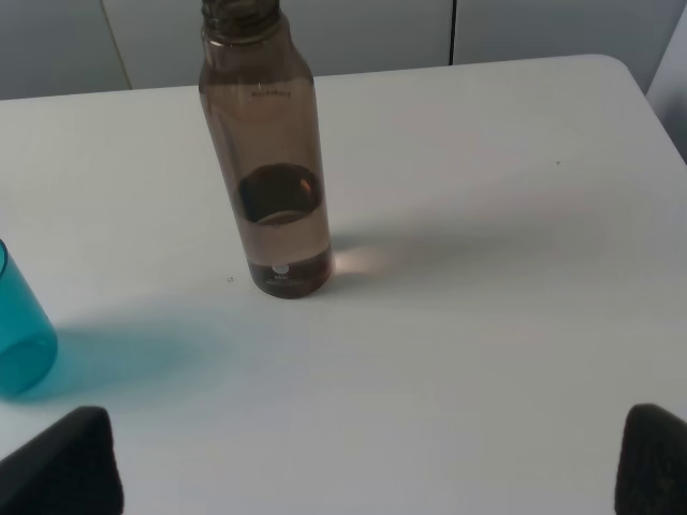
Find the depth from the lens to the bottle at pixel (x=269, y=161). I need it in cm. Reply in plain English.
Depth: 32.3 centimeters.
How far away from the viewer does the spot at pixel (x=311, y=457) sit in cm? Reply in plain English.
It's 33.6 centimeters away.
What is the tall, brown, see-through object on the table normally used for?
It is normally used for holding and carrying water or other drinks.
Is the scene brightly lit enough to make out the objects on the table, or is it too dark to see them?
Bright enough to see them
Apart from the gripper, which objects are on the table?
A brown bottle and a teal cup
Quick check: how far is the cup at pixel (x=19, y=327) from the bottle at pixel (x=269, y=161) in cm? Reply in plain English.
Around 16.1 centimeters, point to point.
